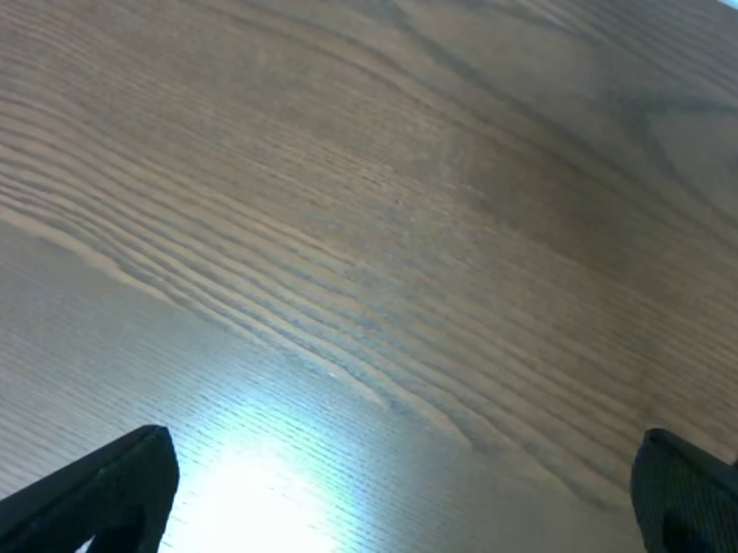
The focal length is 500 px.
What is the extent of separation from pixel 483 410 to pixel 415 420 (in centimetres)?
4.5

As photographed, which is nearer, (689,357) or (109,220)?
(689,357)

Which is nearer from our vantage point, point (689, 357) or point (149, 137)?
point (689, 357)

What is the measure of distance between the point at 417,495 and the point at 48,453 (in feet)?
0.801

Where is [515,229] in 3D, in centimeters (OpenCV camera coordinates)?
(9.9, -3.2, 33.1)

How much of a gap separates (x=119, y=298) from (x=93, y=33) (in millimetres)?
187

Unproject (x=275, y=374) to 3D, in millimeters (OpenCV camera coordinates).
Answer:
(-61, 64, 334)

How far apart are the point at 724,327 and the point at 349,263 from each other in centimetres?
25.5

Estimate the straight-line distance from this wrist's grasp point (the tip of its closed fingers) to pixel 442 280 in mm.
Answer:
242

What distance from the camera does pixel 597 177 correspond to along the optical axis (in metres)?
0.330

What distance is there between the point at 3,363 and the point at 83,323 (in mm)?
59

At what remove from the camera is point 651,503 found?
86mm

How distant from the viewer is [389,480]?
0.325 meters

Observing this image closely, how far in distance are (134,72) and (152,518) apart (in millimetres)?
344

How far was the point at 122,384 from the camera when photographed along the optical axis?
13.37 inches

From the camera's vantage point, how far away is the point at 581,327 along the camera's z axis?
323 mm

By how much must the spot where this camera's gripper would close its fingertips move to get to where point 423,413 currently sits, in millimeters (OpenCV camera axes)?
(31, 56, 231)

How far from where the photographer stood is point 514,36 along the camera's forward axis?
340 mm

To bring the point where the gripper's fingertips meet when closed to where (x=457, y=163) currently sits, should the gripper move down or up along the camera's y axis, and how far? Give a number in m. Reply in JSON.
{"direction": "up", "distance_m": 0.111}

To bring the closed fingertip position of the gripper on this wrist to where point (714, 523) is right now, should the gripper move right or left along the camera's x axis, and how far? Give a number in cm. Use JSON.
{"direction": "right", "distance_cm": 4.5}

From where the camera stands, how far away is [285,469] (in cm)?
32.9

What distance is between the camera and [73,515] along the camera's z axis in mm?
70

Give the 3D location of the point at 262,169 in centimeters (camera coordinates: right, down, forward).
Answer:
(-7.2, -7.2, 34.4)

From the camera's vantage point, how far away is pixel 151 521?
0.296 ft
